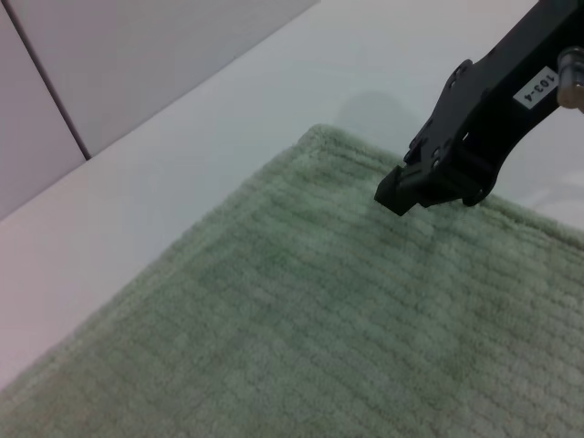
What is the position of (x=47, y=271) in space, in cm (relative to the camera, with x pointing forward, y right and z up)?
(33.5, -14.2, -3.0)

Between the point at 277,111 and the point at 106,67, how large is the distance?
4.81 inches

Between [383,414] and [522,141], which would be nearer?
[383,414]

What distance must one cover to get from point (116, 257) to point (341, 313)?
0.142 meters

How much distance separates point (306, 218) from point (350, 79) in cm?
14.4

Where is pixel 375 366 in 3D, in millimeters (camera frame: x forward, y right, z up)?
(263, 42, -68)

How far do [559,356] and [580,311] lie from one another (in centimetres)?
2.8

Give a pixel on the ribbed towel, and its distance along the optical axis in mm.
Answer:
(301, 319), 285 mm

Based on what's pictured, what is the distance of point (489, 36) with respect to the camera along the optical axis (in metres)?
0.431

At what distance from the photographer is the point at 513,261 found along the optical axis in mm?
291

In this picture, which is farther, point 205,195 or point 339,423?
point 205,195

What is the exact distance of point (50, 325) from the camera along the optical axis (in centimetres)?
30.8

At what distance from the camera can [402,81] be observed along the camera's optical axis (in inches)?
16.12

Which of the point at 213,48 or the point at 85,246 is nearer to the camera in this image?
the point at 85,246

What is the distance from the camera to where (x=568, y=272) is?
0.926 ft

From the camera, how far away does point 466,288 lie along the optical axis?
0.284 meters

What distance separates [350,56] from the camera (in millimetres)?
441

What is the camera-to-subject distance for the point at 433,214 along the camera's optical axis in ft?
1.043
